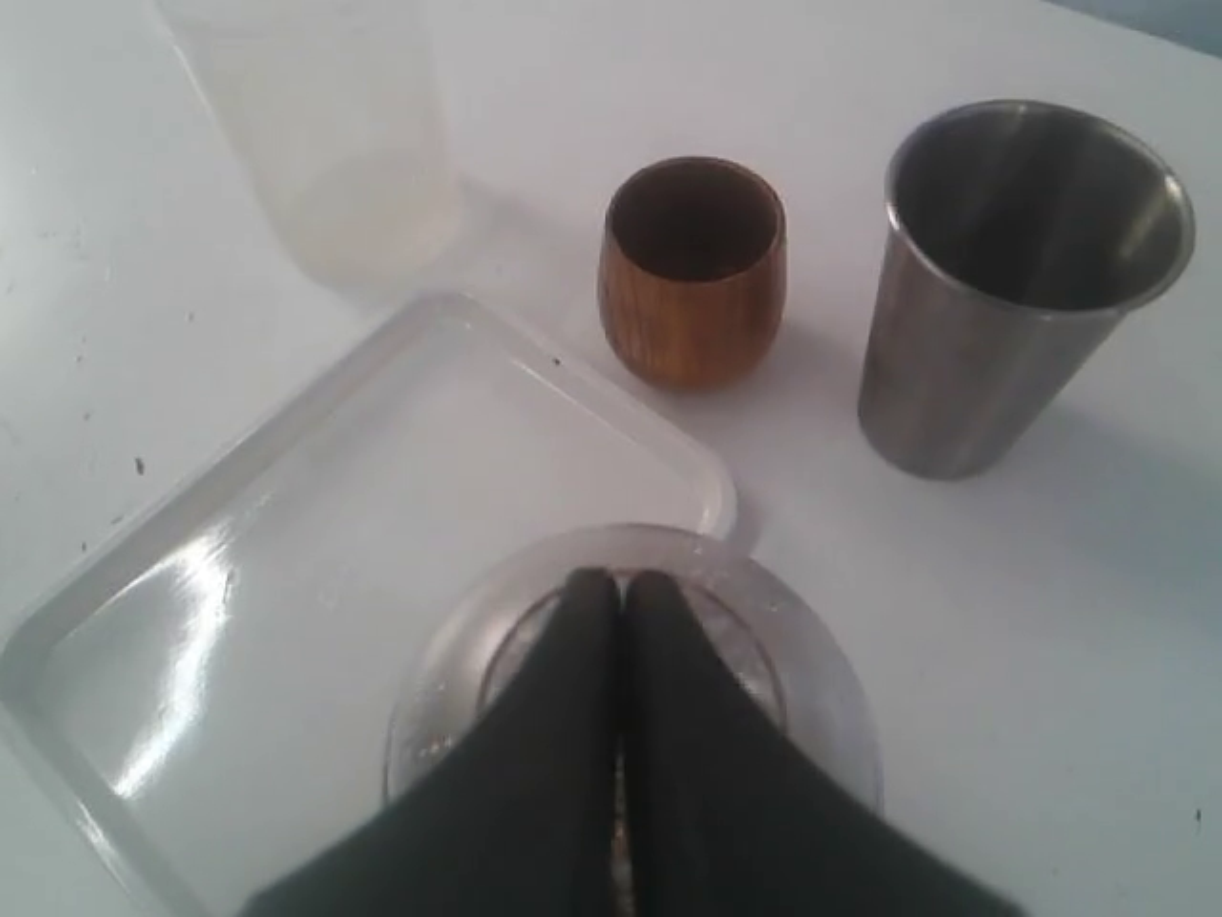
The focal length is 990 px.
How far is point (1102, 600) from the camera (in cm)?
35.4
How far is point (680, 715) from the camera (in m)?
0.09
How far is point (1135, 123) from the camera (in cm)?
49.7
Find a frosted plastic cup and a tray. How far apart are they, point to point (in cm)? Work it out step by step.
Frosted plastic cup: at (327, 144), depth ≈ 38.6 cm
Tray: at (346, 554), depth ≈ 36.7 cm
Difference across the image ≈ 15.7 cm
Depth difference = 38.6 - 36.7 = 1.9 cm
Total distance = √(difference across the image² + depth difference²) = √(15.7² + 1.9²) = 15.8 cm
